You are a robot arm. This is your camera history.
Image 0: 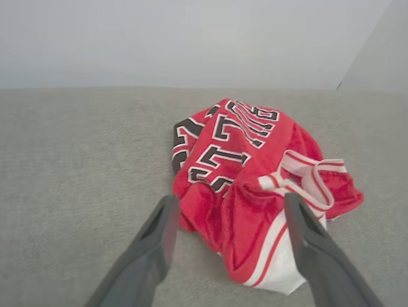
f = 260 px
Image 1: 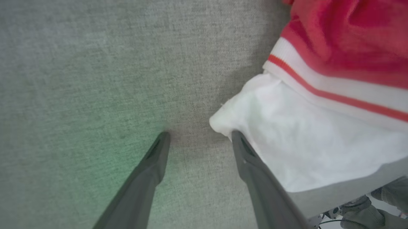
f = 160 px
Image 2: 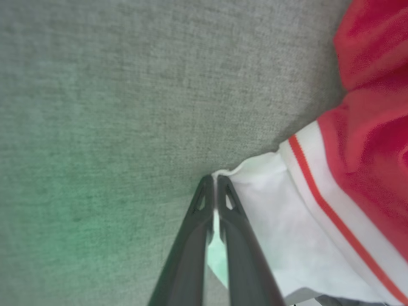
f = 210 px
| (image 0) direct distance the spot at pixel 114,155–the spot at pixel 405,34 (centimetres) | 90.5 |
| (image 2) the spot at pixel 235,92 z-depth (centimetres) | 7.7 |
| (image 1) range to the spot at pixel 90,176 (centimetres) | 9.1 |
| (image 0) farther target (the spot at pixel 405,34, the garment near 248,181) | spot at pixel 405,34 |
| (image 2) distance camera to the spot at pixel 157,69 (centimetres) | 6.7 |
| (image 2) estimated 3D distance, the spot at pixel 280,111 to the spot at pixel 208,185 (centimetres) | 4.3 |
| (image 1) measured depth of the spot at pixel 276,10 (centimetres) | 8.8 |
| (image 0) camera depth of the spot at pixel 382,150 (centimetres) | 40.7 |
